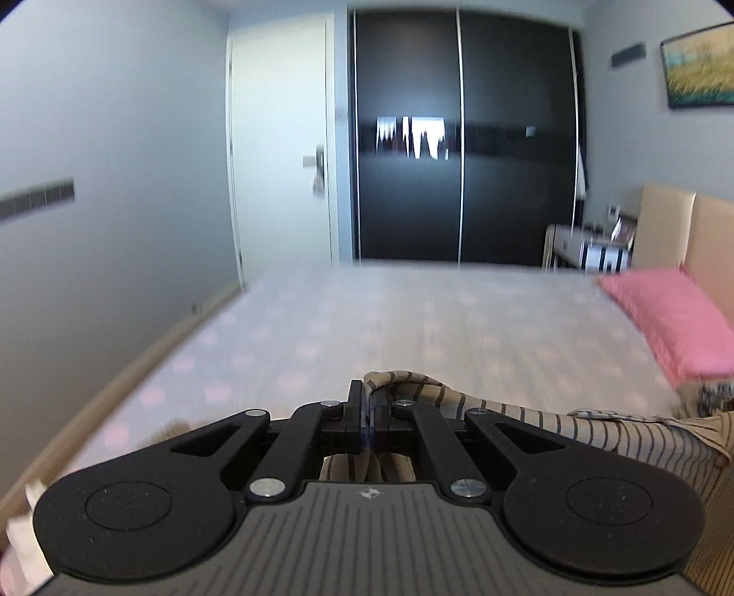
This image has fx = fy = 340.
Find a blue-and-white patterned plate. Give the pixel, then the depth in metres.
Blue-and-white patterned plate not found
Give a pixel on the glossy black sliding wardrobe, and its distance along the optical axis in metres.
x=459, y=138, 2.13 meters
depth from camera for the white door
(Unit: metres)
2.27 meters
At what distance from the camera does pixel x=615, y=79 appear, in metres?
1.37 meters
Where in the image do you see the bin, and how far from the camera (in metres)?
Can't see any bin
